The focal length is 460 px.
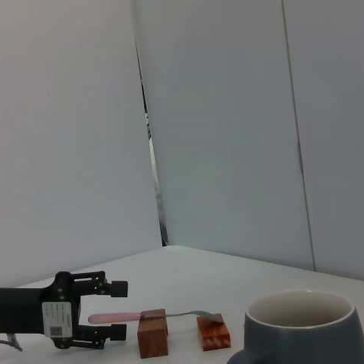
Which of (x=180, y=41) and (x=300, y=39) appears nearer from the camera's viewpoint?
(x=300, y=39)

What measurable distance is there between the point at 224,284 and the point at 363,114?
1.035ft

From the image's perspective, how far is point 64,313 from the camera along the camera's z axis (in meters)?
0.47

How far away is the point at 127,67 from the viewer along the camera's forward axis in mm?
1000

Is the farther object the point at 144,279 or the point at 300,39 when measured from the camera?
the point at 144,279

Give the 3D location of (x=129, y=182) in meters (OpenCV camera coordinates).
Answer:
(-0.115, 0.001, 0.997)

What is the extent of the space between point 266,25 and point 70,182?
1.566ft

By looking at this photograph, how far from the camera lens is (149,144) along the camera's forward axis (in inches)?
40.60

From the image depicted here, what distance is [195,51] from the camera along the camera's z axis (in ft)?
2.85

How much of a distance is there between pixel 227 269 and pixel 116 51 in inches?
20.48

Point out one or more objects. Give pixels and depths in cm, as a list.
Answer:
- pink handle [110,319]: 55.0 cm

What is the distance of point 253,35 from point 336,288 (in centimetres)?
40.7

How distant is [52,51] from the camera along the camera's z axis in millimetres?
909

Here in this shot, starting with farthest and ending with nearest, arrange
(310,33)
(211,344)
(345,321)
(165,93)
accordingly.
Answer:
(165,93)
(310,33)
(211,344)
(345,321)

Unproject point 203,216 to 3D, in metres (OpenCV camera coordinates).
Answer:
(0.044, 0.070, 0.935)

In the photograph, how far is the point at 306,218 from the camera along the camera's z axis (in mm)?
717

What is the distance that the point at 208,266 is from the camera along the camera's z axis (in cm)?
82.4

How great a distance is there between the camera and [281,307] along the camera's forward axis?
1.211ft
